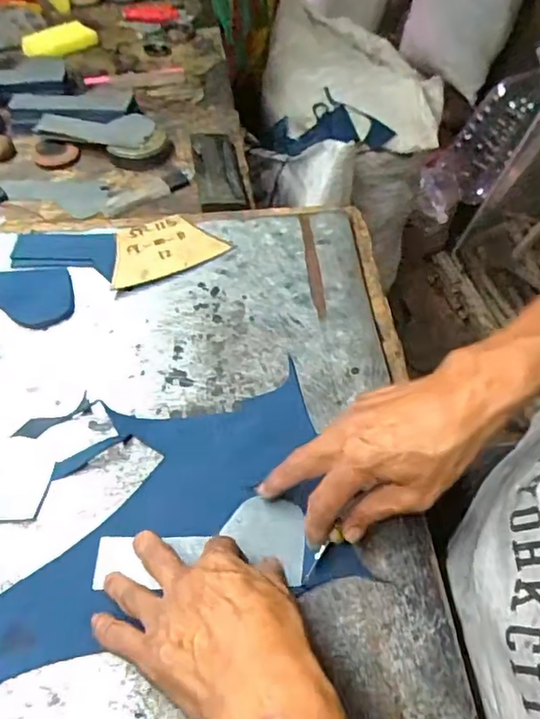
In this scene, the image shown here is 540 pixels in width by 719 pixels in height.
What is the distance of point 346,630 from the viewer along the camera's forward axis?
37.8cm

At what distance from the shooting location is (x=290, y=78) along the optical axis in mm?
1171

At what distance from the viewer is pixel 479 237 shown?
180.9cm

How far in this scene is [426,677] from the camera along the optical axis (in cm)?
36.2

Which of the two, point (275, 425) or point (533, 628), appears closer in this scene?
point (533, 628)

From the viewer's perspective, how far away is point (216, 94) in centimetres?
85.1

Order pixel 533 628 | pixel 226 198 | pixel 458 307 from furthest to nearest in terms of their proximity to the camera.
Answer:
pixel 458 307 > pixel 226 198 > pixel 533 628

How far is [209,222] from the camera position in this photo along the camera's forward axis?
23.58 inches

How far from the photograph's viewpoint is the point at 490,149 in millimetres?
1670

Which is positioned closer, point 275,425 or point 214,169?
point 275,425

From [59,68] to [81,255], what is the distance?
432mm

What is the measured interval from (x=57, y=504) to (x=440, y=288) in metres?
1.578

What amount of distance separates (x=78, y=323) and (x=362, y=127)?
2.882ft

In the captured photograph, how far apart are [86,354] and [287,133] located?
2.870ft

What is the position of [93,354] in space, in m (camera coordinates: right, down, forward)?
(-0.155, -0.005, 0.497)

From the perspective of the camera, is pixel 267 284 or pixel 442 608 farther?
pixel 267 284

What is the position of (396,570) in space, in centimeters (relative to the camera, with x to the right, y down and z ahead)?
(9.0, 15.0, 40.0)

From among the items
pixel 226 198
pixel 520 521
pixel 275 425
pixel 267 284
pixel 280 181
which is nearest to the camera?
pixel 520 521

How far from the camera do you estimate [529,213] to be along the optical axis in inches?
69.92

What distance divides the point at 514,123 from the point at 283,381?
1.477 metres

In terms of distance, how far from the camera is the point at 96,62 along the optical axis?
887 millimetres

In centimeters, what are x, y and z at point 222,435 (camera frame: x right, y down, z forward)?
(-3.9, 6.2, 46.0)

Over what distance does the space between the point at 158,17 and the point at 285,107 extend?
0.340 m
